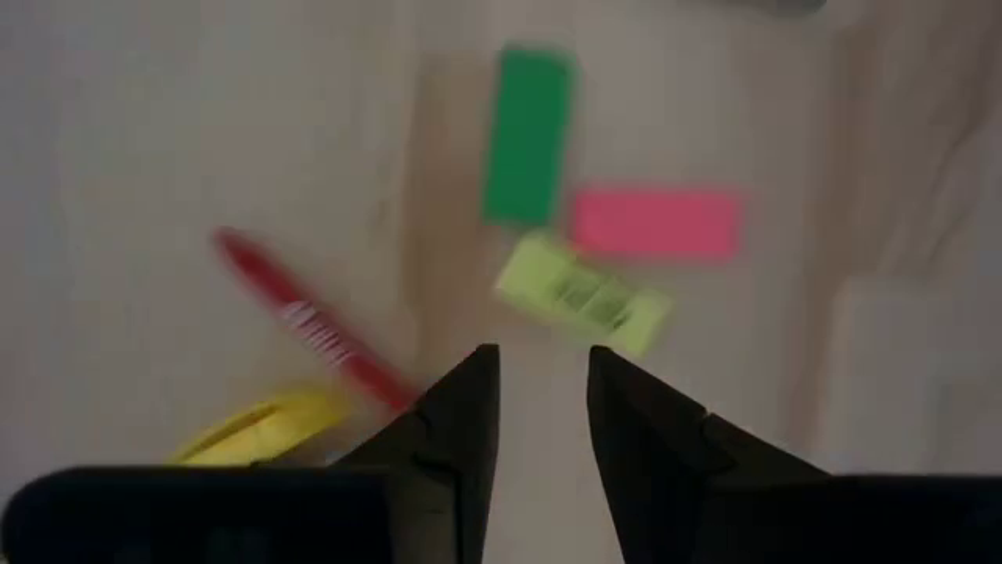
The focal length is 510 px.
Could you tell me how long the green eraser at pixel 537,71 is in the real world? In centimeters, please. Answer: Roughly 5 cm.
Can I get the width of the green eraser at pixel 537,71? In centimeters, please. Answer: Approximately 2 cm.
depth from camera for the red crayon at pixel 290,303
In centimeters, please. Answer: Looks like 14 cm.
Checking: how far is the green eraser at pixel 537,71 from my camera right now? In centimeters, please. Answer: Looks like 14 cm.
